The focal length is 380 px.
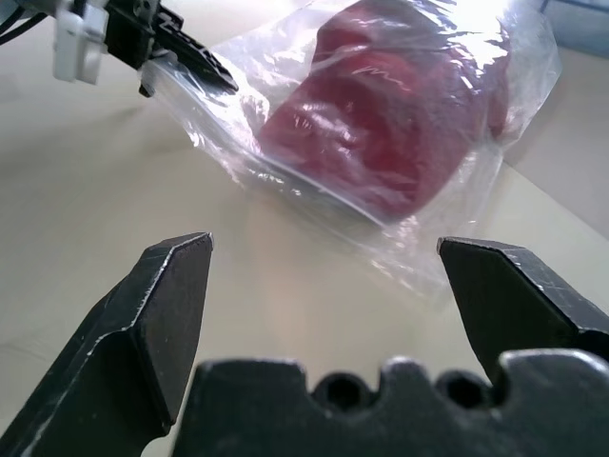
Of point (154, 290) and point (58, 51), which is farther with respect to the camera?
point (58, 51)

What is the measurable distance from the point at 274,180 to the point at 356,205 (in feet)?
0.183

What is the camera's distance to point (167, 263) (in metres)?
0.072

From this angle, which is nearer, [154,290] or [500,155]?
[154,290]

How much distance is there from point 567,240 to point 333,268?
0.142 meters

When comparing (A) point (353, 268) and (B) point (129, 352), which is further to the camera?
(A) point (353, 268)

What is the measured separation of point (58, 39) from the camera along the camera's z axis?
0.741 feet

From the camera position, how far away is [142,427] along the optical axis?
64 millimetres

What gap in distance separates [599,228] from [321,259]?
0.565 feet

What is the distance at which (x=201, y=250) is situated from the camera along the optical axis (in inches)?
3.60

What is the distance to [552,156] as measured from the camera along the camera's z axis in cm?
26.4

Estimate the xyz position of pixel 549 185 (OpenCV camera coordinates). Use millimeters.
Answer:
(167, -29, 248)

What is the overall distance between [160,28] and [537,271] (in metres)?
0.285

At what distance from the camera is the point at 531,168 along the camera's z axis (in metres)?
0.255

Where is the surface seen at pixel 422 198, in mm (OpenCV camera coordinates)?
(72, -18, 221)

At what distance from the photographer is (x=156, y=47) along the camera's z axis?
269 millimetres

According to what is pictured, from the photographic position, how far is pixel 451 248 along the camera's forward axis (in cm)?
9.5
